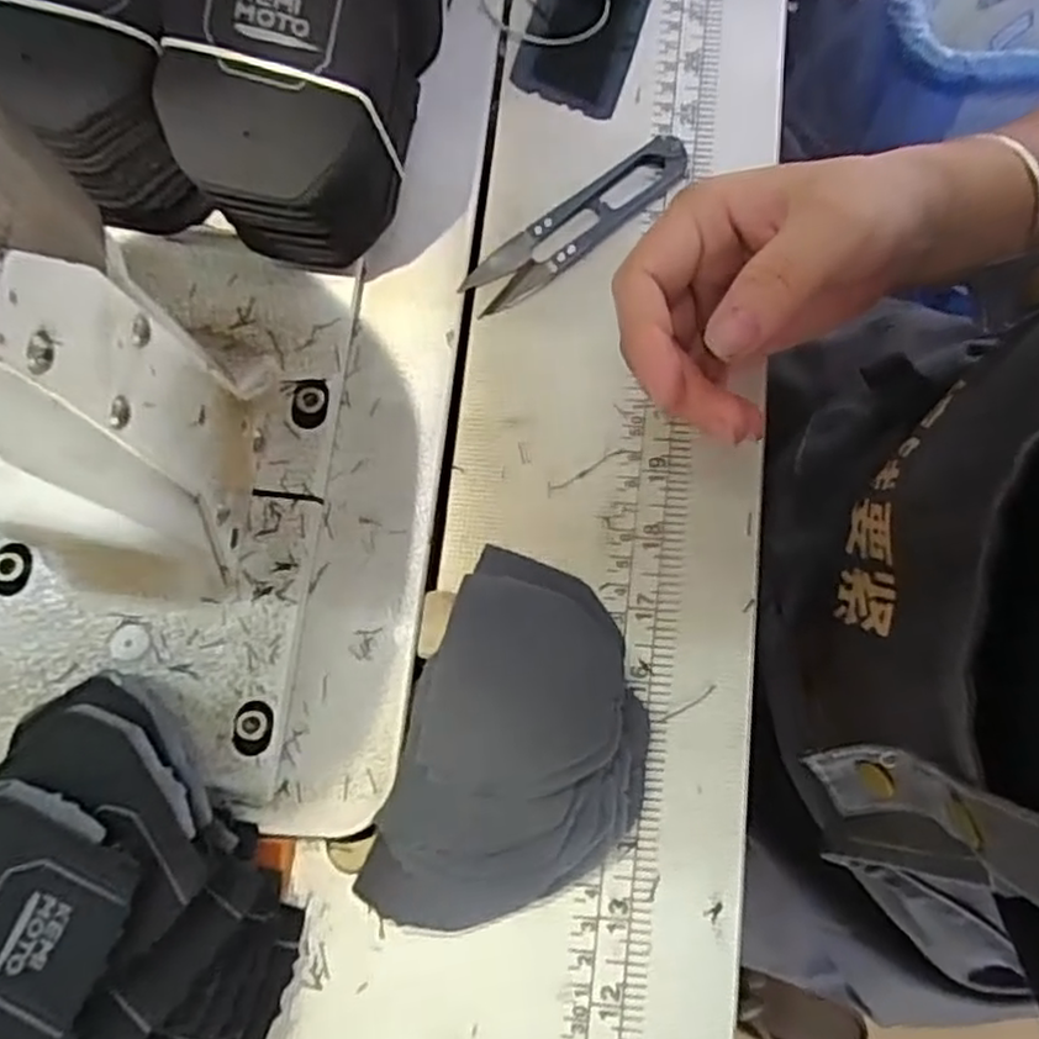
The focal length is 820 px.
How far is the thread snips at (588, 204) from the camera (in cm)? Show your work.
Opposite edges: (463, 295), (677, 137)
Physical span ~ 10.4 cm
Span in the image = sqrt((677 - 463)**2 + (295 - 137)**2) = 266 px
Depth = focal length * physical span / span in the image = 820 * 10.4 / 266 = 32.1 cm
